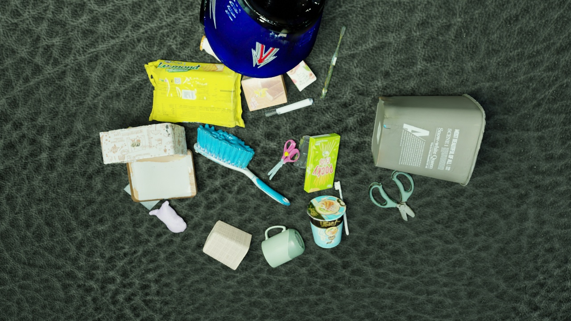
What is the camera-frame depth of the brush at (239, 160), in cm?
110.6
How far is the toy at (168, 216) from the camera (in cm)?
119.0
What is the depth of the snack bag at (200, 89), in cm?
102.6
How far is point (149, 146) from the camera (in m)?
1.088
